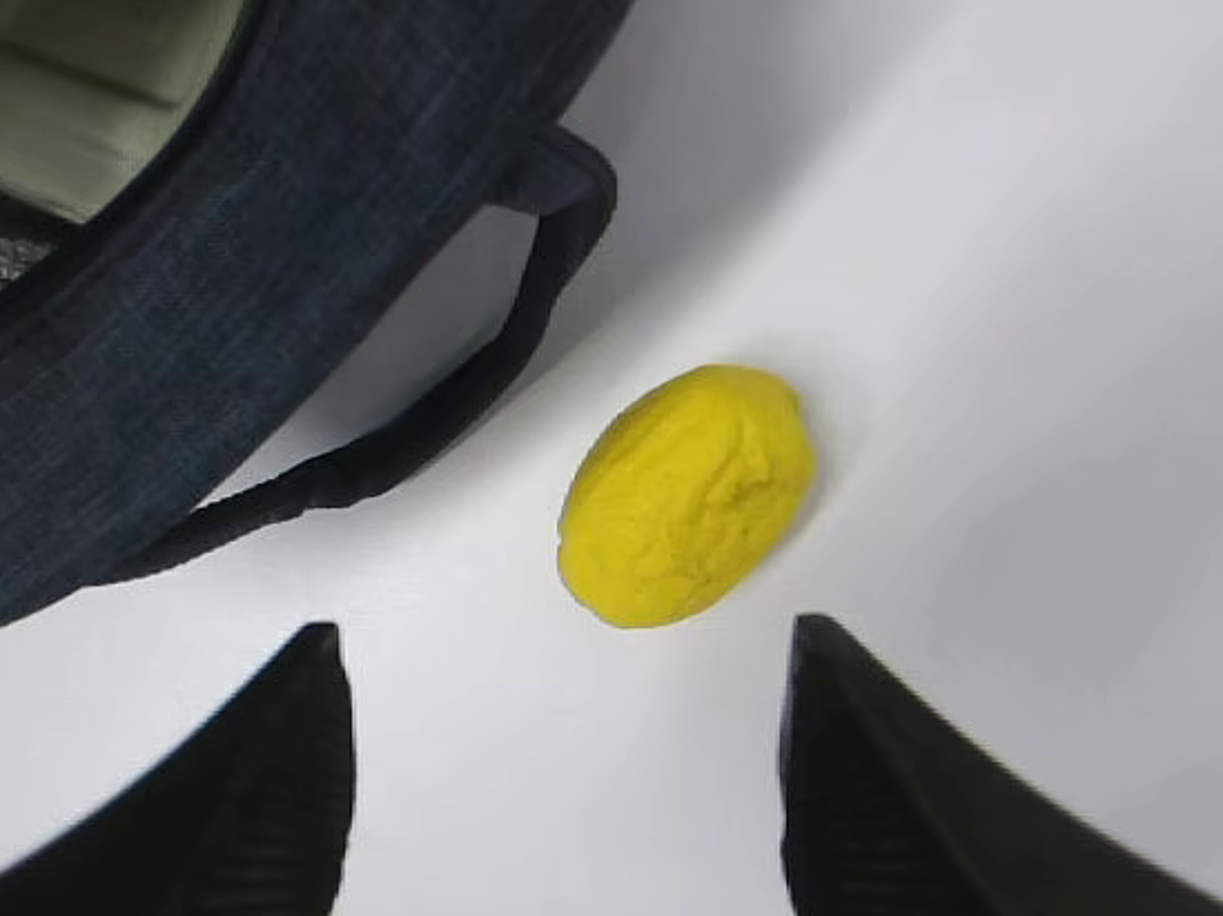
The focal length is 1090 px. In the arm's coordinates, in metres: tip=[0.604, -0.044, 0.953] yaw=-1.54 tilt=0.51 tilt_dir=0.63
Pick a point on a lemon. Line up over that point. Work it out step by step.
Lemon: at (689, 498)
Spot straight below the gripper: (716, 574)
Gap right in the picture ~ -0.005 m
Gap up in the picture ~ 0.016 m
Picture right, in the arm's axes = (cos(yaw), sin(yaw)) = (cos(-1.54), sin(-1.54)) = (0.031, -1.000)
Picture up, in the arm's axes = (-sin(yaw), cos(yaw)) = (1.000, 0.031)
Move = gap right * picture right + gap up * picture up = -0.005 * (0.031, -1.000) + 0.016 * (1.000, 0.031) = (0.016, 0.005) m
New position = tip + move = (0.604, -0.044) + (0.016, 0.005) = (0.620, -0.039) m
Distance to move = sqrt(0.016**2 + 0.005**2) = 0.017 m
Lined up before the move (within 0.02 m)? 0.017 < 0.02, so yes
